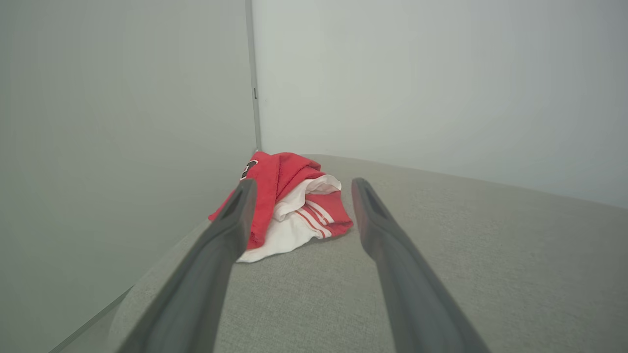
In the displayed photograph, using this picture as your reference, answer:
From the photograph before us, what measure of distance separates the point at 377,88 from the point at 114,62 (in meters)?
0.618

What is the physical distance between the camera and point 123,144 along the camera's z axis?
1.563 ft

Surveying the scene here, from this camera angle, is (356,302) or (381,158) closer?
(356,302)

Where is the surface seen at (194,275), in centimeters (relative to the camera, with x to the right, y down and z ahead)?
(-3.0, 2.8, 6.2)

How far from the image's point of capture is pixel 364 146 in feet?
2.562

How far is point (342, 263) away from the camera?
28.5 cm

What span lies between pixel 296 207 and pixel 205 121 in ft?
1.480

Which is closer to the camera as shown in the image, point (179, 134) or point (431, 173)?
point (431, 173)

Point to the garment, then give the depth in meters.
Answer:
(290,203), 0.359 meters

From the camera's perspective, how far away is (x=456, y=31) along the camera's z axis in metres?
0.576

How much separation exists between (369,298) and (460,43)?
0.638 metres

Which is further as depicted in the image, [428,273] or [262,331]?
[262,331]

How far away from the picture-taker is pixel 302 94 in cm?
79.6

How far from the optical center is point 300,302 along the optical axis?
0.810 feet

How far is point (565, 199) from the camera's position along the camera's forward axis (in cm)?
41.4

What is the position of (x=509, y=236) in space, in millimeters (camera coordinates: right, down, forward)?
(270, 92, 317)

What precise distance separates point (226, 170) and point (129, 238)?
1.074 ft

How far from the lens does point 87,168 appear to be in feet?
1.391
